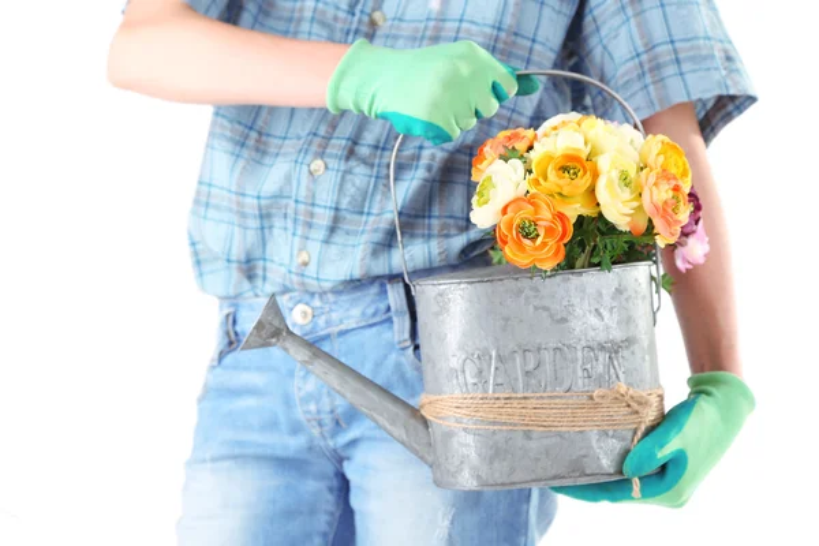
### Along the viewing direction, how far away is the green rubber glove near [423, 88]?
142 cm from the camera.

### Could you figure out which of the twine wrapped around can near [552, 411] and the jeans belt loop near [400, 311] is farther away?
Looks like the jeans belt loop.

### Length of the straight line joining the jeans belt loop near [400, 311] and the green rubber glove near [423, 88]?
It comes to 27 cm.

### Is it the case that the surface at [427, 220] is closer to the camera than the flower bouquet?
no

